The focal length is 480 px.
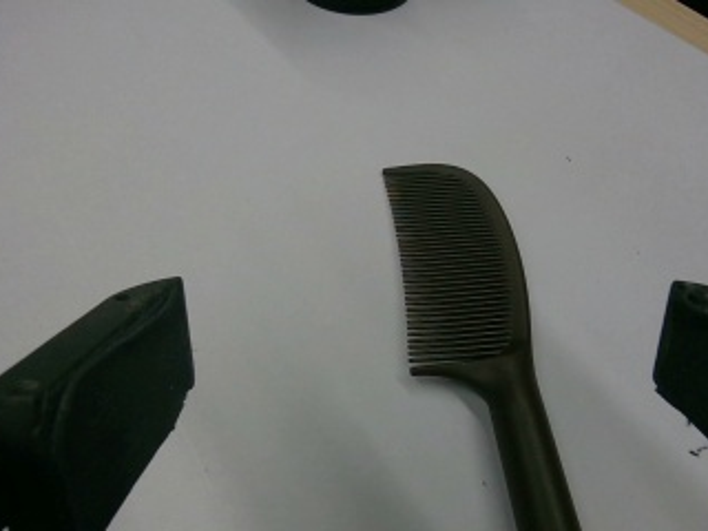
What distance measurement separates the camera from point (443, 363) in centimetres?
17.1

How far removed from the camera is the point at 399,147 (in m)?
0.240

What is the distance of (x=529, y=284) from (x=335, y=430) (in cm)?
10.1

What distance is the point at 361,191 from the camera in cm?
22.4

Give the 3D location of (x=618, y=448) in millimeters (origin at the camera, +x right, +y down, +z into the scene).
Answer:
(94, 65, 165)

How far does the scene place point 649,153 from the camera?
0.247 metres

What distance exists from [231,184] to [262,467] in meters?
0.124

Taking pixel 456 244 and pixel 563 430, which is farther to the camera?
pixel 456 244

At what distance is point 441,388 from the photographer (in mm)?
174

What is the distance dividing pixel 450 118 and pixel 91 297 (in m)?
0.189

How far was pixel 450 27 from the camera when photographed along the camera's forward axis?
0.302 metres

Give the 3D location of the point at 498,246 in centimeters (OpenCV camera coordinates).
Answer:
(6.1, -0.8, 19.8)

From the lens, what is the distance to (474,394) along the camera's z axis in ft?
0.566

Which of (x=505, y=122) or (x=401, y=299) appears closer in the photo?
(x=401, y=299)

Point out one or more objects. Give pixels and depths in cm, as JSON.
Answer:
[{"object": "comb", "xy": [474, 275], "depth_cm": 19.1}]

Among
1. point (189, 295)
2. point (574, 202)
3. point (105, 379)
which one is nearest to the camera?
point (105, 379)

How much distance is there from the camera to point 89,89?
253 millimetres

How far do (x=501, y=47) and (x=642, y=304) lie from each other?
18.3 cm
